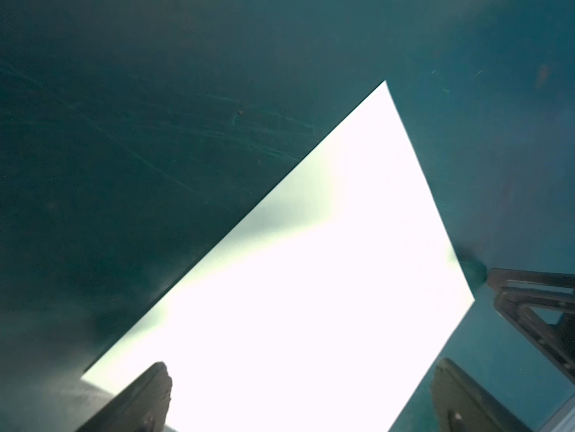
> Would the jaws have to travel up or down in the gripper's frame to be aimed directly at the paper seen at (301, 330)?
down
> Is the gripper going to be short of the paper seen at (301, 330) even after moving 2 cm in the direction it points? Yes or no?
yes
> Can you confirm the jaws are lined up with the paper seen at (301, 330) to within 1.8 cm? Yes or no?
no
